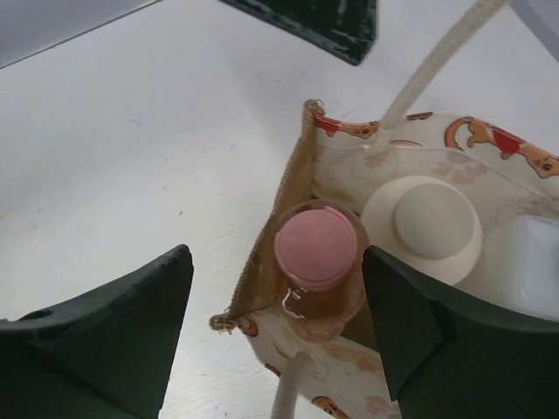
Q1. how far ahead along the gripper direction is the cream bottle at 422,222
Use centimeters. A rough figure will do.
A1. roughly 2 cm

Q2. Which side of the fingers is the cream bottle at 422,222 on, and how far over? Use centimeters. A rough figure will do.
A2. 7 cm right

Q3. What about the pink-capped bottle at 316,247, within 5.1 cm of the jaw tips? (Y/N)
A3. Y

